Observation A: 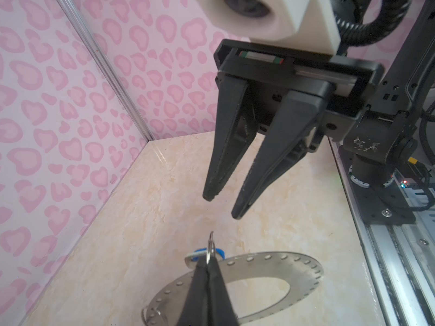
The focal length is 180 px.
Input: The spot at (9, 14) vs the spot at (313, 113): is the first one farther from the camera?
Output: Yep
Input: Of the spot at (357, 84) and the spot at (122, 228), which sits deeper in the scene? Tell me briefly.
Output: The more distant is the spot at (122, 228).
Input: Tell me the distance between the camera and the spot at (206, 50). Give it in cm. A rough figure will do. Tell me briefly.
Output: Roughly 61 centimetres.
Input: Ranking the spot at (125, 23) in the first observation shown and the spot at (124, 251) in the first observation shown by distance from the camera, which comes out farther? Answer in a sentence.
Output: The spot at (125, 23) in the first observation shown is further.
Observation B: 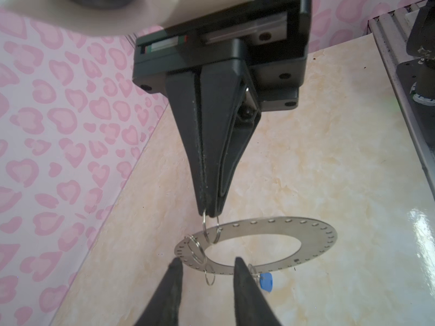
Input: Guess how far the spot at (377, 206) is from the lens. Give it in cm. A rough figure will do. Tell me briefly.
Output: Roughly 29 centimetres.
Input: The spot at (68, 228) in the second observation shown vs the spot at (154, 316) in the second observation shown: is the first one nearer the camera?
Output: Nope
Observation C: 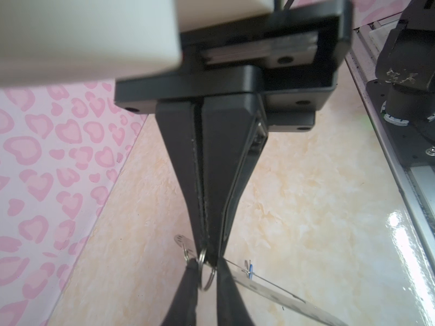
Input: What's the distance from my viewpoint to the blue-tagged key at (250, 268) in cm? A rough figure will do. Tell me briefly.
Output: Somewhere near 31 centimetres.
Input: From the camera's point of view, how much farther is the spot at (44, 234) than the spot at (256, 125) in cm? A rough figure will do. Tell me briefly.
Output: The spot at (44, 234) sits 38 centimetres further back.
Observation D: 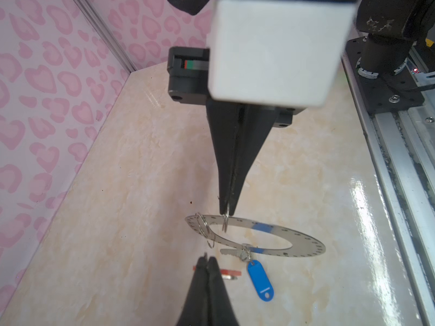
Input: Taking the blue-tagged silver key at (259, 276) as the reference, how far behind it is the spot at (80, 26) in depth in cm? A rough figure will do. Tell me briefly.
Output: It's 33 centimetres farther away.
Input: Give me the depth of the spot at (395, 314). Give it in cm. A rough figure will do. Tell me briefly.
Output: Roughly 21 centimetres.
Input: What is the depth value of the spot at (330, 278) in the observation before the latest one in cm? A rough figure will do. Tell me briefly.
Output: 27 centimetres.
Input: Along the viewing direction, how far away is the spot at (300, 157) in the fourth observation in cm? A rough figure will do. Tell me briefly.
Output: 34 centimetres from the camera.
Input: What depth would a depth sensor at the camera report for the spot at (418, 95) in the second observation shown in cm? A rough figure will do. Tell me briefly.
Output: 34 centimetres from the camera.
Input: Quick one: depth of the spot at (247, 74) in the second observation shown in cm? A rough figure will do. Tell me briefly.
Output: About 9 centimetres.
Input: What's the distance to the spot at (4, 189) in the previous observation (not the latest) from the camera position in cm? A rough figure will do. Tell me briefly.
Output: Close to 40 centimetres.
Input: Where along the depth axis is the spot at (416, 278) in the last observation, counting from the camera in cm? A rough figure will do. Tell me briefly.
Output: Around 22 centimetres.
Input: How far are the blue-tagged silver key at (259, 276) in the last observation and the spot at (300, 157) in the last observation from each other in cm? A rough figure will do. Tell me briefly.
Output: Close to 20 centimetres.
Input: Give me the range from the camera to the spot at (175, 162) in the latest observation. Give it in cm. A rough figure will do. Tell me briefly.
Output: Approximately 42 centimetres.
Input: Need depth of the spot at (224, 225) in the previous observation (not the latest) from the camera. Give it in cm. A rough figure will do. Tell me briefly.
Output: Somewhere near 9 centimetres.
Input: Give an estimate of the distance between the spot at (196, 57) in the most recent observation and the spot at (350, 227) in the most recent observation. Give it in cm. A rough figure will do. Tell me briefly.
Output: Just about 29 centimetres.
